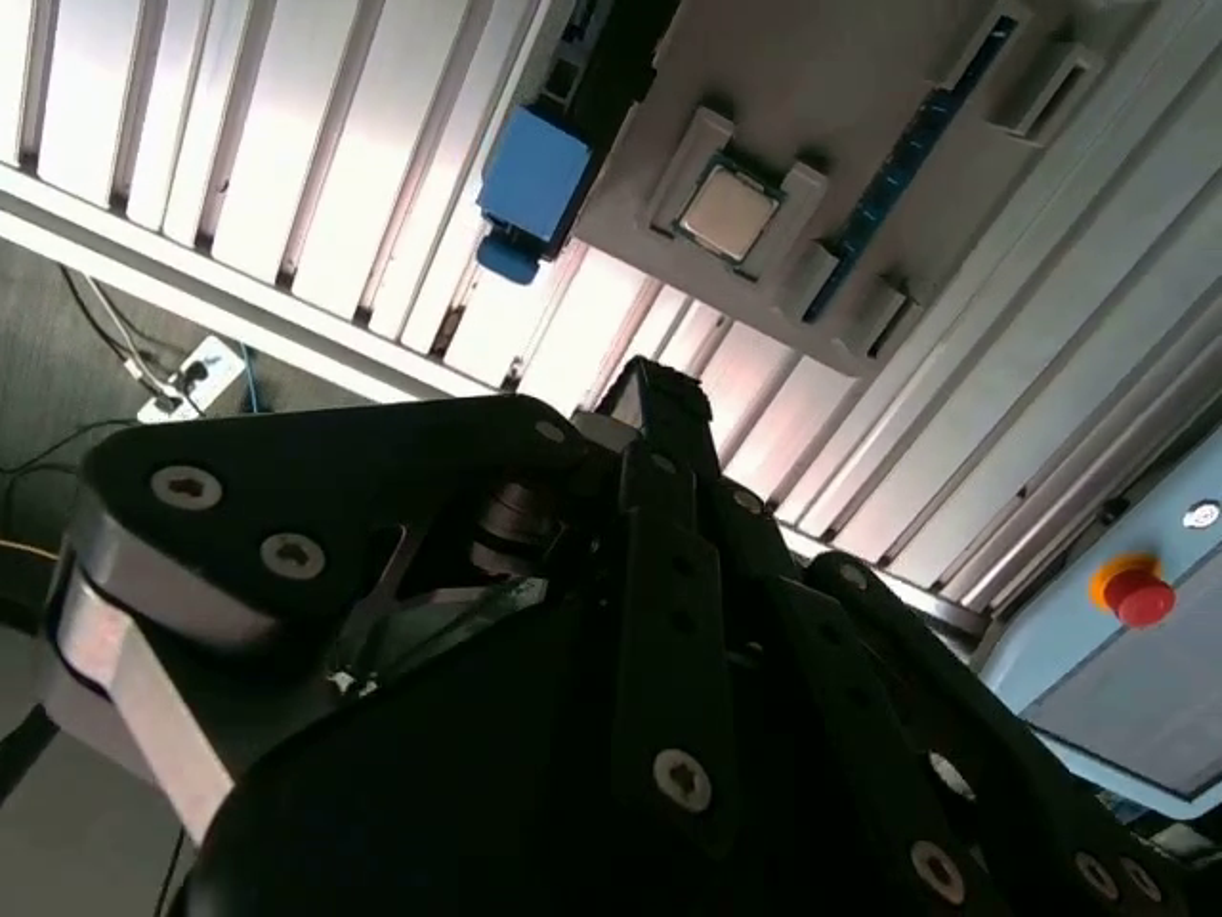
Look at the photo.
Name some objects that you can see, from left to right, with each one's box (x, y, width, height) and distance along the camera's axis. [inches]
1. white power strip: [137, 336, 107, 88]; 50.2 in
2. blue plastic part: [475, 235, 63, 50]; 7.6 in
3. blue plastic part: [477, 107, 113, 136]; 7.4 in
4. blue plastic part: [802, 17, 216, 306]; 12.2 in
5. blue plastic part: [980, 432, 242, 388]; 16.2 in
6. red emergency stop button: [1090, 554, 86, 75]; 15.0 in

